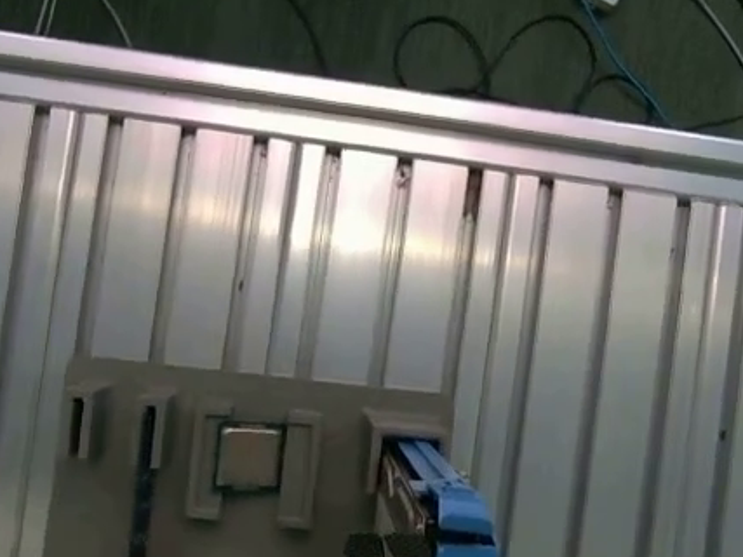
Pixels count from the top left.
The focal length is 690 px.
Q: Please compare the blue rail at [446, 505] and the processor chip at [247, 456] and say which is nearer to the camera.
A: The blue rail
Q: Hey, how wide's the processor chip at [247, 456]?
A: 3 centimeters
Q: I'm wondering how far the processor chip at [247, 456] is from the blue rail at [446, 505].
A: 16 centimeters
